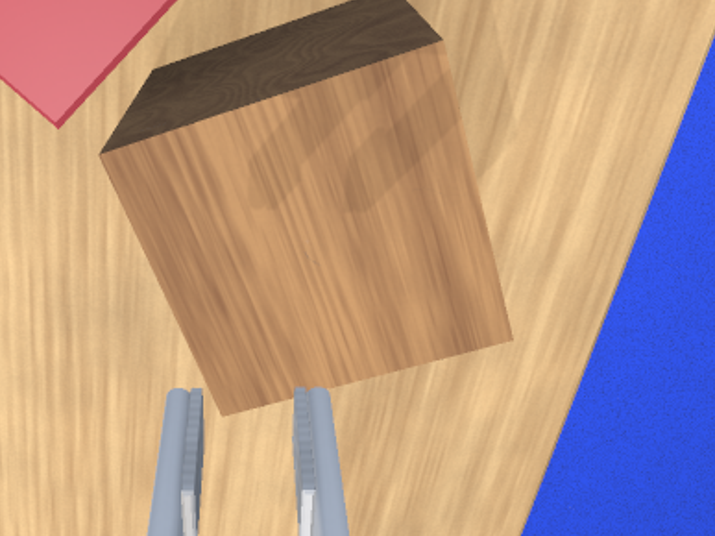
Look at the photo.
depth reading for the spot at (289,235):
13.1 cm
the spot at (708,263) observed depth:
133.2 cm
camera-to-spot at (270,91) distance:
12.2 cm
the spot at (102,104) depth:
17.5 cm
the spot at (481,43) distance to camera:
17.8 cm
